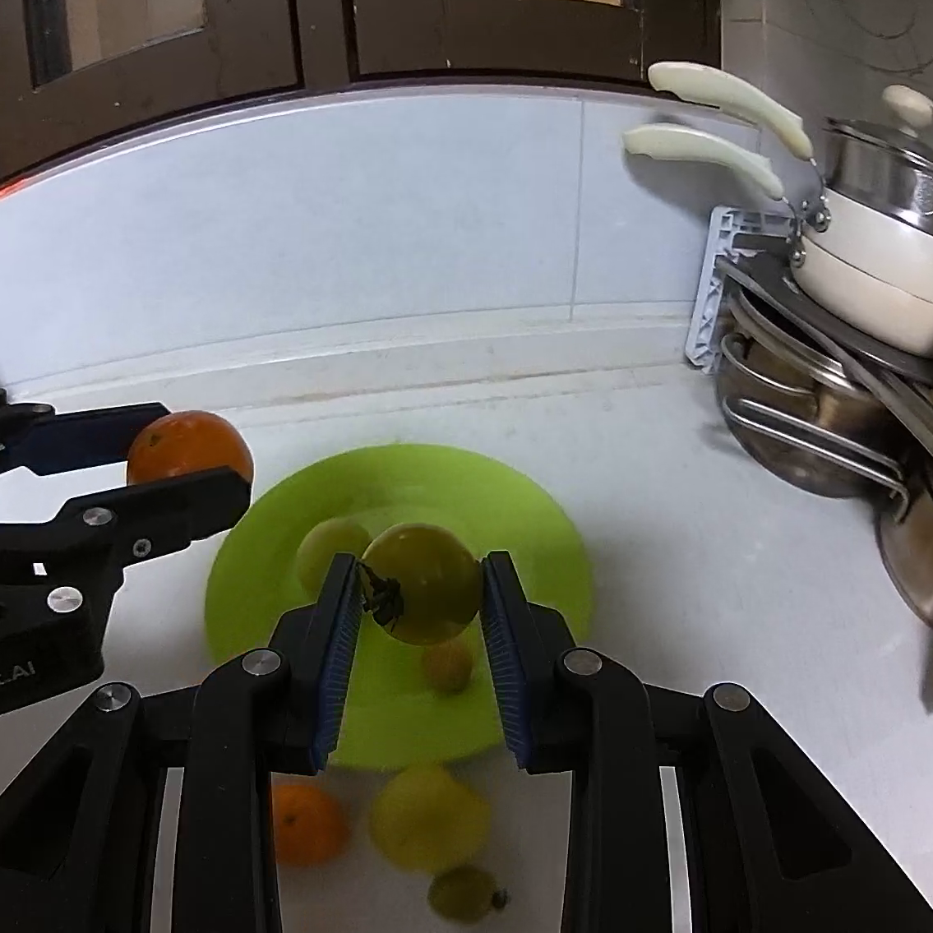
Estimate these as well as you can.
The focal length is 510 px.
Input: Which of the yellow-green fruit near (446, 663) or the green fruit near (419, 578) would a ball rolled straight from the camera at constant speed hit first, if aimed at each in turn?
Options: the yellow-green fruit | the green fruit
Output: the green fruit
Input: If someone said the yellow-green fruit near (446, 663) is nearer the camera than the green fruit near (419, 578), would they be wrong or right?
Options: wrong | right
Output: wrong
